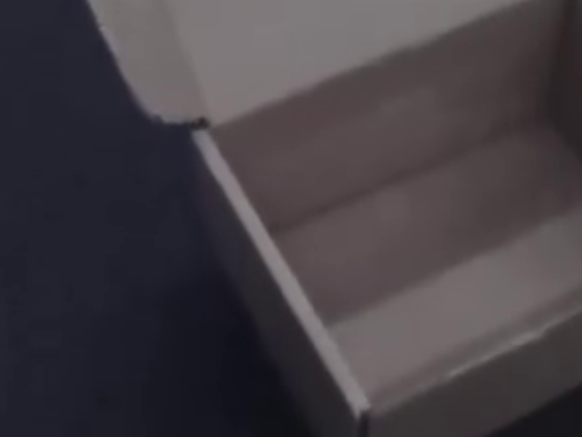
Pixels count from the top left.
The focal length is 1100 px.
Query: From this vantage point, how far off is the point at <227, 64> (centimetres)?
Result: Approx. 39.2 centimetres.
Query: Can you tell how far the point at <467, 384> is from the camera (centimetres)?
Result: Approx. 35.1 centimetres.
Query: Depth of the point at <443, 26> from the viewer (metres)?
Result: Approx. 0.413 metres.
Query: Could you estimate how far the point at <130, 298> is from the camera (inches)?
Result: Approx. 18.0 inches.
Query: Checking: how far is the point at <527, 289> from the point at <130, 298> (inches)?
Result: Approx. 6.6 inches.
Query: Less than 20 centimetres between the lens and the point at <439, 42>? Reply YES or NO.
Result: NO.
